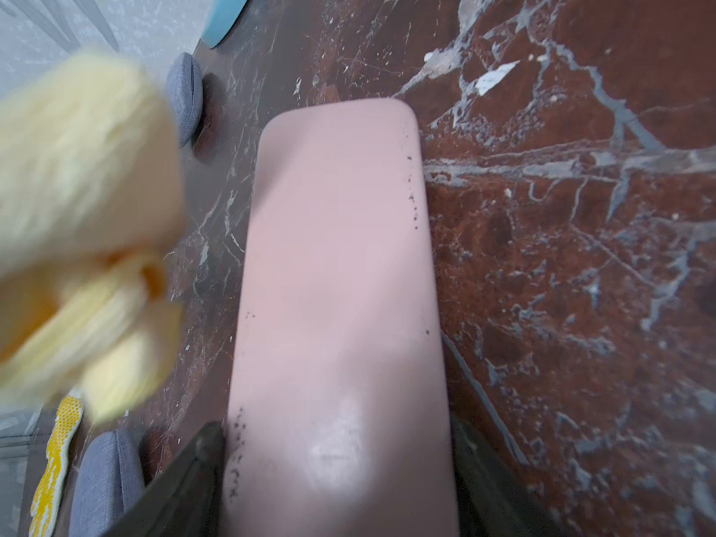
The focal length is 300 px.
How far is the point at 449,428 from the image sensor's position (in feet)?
0.281

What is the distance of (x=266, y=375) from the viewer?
0.092m

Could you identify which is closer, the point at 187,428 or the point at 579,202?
the point at 579,202

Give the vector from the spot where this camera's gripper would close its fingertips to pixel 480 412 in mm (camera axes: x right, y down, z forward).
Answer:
(47, -5, 9)

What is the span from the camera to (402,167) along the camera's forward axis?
112 millimetres

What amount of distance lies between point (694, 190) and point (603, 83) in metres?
0.045

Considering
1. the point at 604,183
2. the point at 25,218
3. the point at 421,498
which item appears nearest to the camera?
the point at 25,218

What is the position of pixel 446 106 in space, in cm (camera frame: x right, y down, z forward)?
(4.1, -7.2, 14.6)

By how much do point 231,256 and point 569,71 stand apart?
0.735 ft

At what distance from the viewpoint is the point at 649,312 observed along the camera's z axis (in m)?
0.087

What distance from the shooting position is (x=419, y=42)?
0.550 ft

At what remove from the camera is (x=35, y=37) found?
0.400 metres

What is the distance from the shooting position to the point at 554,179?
11.0 cm

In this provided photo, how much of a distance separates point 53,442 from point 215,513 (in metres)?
0.509

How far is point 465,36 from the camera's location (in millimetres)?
150

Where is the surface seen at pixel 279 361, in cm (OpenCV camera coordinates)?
(-2.5, 2.7, 9.3)

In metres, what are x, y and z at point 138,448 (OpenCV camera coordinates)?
(-0.192, 0.148, 0.251)

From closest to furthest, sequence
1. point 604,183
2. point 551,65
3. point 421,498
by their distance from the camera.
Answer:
point 421,498 → point 604,183 → point 551,65

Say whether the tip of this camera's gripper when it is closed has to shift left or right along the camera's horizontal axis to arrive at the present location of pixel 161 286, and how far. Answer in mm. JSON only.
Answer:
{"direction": "left", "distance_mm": 55}

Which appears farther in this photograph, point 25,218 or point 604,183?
point 604,183

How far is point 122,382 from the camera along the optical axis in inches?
3.08

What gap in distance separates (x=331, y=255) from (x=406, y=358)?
1.57 inches

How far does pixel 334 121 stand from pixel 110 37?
0.566 metres

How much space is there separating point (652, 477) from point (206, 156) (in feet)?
1.264

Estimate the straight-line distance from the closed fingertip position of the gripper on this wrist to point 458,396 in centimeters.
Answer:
4.5

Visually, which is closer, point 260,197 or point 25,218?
point 25,218

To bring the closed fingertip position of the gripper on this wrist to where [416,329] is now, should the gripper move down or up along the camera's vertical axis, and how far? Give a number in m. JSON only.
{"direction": "up", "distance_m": 0.033}
